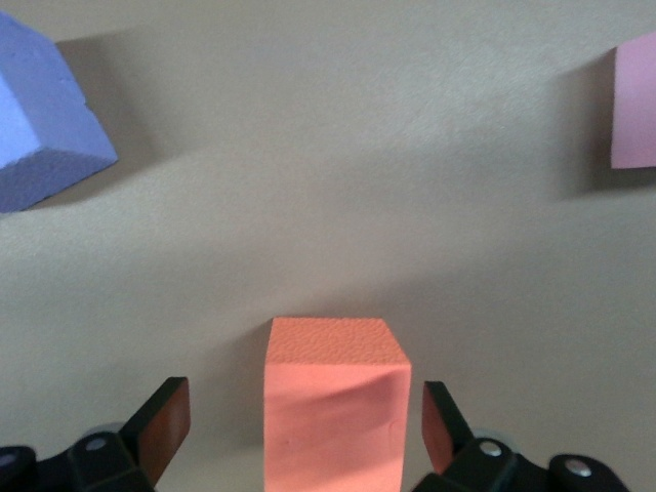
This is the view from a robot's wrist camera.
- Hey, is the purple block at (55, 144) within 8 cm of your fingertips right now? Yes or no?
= no
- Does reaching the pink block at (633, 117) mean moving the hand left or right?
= right
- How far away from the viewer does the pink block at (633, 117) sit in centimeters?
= 20.2
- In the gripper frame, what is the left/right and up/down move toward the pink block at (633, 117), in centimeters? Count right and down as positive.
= (16.6, -12.7)
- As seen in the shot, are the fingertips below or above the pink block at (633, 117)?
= below
